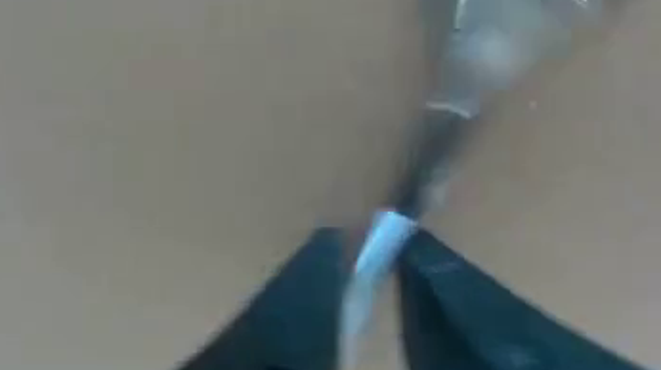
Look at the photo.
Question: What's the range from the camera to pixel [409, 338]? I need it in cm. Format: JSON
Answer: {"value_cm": 9.5}

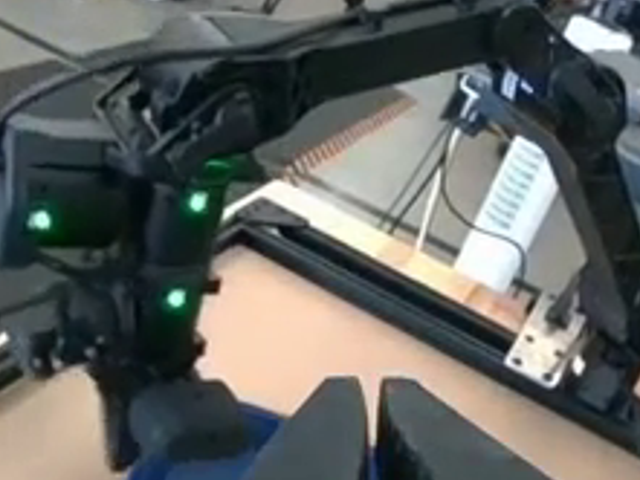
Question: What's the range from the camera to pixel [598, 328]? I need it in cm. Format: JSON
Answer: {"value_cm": 87.1}

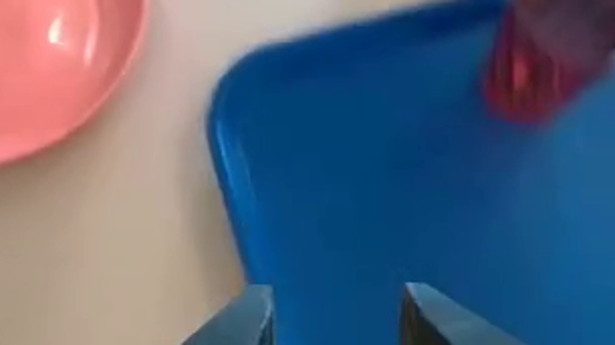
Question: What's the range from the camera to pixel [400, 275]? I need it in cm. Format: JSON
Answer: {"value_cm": 47.3}

